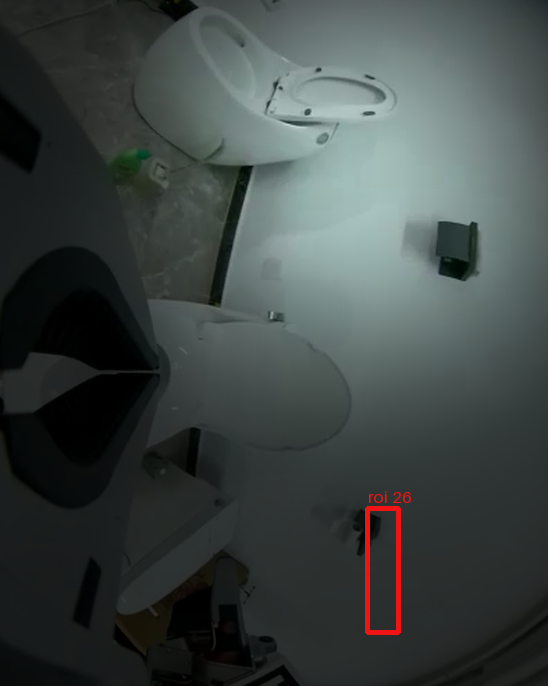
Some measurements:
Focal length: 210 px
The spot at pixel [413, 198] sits 66.0 centimetres from the camera.
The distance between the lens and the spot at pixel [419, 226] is 65.5 centimetres.
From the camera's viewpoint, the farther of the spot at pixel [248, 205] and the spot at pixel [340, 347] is the spot at pixel [248, 205].
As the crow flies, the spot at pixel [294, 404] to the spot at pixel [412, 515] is 70.7 centimetres.
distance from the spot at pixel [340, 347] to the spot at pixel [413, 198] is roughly 65.4 centimetres
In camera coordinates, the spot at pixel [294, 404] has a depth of 53.2 centimetres.
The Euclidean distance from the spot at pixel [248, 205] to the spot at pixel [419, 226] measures 79.5 centimetres.
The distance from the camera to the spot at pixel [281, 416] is 54.0 centimetres.
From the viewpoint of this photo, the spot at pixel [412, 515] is 58.1 centimetres away.
